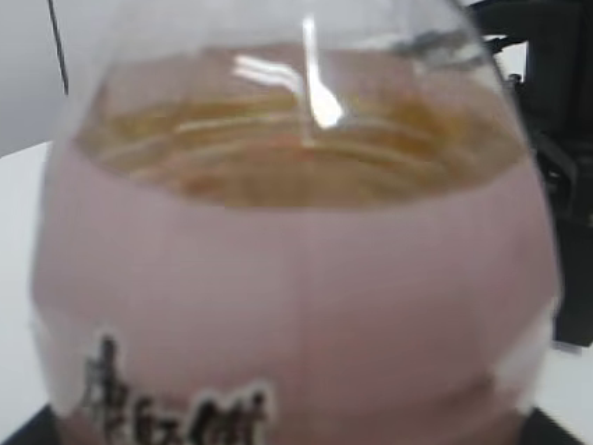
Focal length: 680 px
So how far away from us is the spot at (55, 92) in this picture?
0.567 m

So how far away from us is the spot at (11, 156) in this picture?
0.461 m

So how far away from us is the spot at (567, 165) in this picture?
0.257 m

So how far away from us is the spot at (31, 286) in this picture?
0.329 m

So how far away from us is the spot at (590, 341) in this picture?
0.287 m

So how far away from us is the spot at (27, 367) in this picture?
0.285 m

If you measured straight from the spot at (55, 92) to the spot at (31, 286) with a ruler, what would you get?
0.286 m

